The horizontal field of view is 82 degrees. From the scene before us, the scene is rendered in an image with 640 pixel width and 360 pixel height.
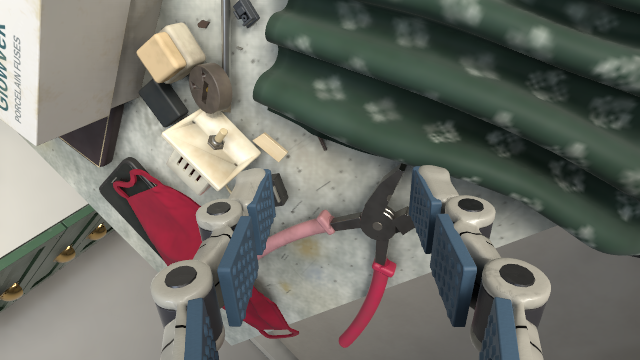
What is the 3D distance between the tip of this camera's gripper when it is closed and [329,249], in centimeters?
17.9

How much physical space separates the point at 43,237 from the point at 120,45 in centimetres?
69.7

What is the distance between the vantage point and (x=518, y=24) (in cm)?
16.5

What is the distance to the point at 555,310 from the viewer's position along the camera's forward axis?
1.12m

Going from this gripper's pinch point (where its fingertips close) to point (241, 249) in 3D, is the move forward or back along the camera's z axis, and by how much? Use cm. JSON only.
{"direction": "back", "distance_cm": 3.2}

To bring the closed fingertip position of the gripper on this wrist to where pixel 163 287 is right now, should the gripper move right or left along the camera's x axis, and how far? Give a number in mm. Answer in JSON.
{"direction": "left", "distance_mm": 47}

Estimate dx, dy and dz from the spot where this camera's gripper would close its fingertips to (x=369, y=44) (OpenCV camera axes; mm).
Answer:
(18, -85, 60)

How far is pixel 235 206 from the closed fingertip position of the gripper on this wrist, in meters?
0.04

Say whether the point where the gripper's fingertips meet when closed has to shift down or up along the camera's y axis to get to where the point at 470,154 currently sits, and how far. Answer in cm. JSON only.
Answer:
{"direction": "up", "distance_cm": 2.6}

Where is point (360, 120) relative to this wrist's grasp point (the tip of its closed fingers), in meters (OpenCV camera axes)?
(0.016, -0.047, 0.080)

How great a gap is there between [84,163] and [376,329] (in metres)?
1.32

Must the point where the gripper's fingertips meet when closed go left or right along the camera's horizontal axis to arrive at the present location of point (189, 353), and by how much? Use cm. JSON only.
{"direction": "left", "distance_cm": 3.5}

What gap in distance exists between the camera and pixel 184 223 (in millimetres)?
351

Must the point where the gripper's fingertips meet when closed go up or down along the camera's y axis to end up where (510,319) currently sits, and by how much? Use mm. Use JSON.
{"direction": "down", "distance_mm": 18}

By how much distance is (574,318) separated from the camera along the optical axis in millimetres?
1109

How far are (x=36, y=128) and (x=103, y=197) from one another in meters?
0.19

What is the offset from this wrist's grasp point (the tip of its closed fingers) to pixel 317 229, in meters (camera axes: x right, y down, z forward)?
(-0.010, 0.026, 0.149)

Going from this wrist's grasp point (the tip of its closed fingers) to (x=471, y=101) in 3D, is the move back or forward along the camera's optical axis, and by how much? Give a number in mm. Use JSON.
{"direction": "forward", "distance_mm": 45}

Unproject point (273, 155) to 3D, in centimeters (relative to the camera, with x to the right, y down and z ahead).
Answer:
(-3.5, -1.9, 28.2)

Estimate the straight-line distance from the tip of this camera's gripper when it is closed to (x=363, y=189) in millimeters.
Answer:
133
